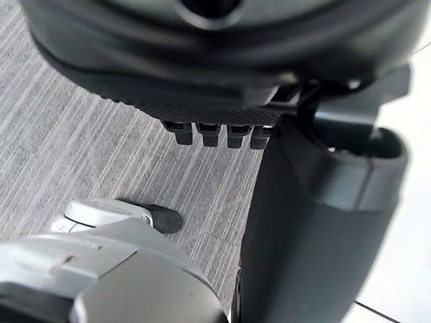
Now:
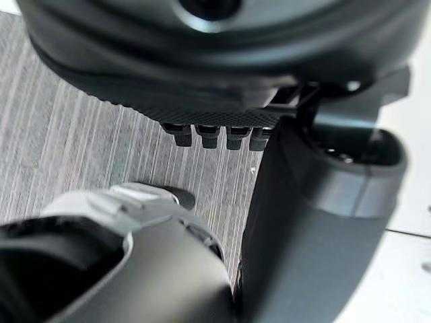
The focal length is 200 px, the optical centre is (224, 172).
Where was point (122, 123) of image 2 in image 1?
[133, 129]
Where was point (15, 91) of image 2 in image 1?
[40, 76]
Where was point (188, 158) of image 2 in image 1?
[188, 179]
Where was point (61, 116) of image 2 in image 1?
[76, 109]
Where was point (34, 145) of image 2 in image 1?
[39, 130]
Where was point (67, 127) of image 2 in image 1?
[78, 121]
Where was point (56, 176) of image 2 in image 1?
[50, 166]
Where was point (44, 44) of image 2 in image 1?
on the gripper
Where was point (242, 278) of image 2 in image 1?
on the gripper
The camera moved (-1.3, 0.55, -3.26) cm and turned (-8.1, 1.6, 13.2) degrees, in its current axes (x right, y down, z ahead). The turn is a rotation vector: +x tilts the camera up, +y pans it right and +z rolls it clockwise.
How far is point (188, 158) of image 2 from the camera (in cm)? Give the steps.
Match in image 1: (188, 179)
Lens distortion: small
Without the rotation = (188, 179) rotated by (8.1, -1.6, -13.2) degrees = (181, 160)
Disparity in x = 181 - 188 = -7 px, too small to triangulate
Estimated depth: about 61.0 cm
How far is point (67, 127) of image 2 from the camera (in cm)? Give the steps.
Match in image 1: (78, 121)
Lens distortion: small
Without the rotation = (78, 121) rotated by (8.1, -1.6, -13.2) degrees = (52, 127)
Disparity in x = 52 - 67 = -15 px
Pixels from centre = 52 - 224 = -172 px
Depth = (focal length * move right - pixels from centre * move ahead) / disparity = (200 * (-1.3) - (-172) * (-3.26)) / (-15) = (-260 - 560.72) / (-15) = -820.72 / (-15) = 54.7 cm
